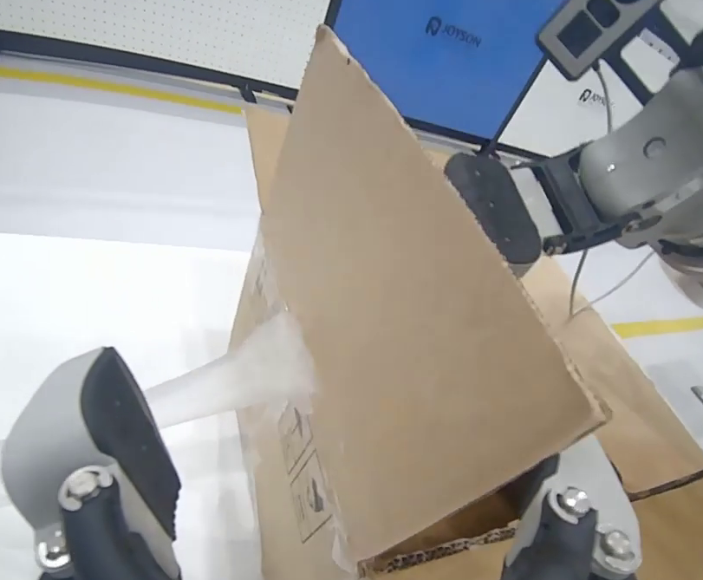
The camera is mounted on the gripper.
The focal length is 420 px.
In the real scene, pixel [56, 114] and pixel [491, 44] are separated by 228cm, point to point.
Pixel [477, 68] sits 266cm from the camera.
The distance between the camera and pixel [670, 287] comes out to 288cm.
Of pixel [203, 182] and pixel [286, 565], the camera is closer to pixel [286, 565].
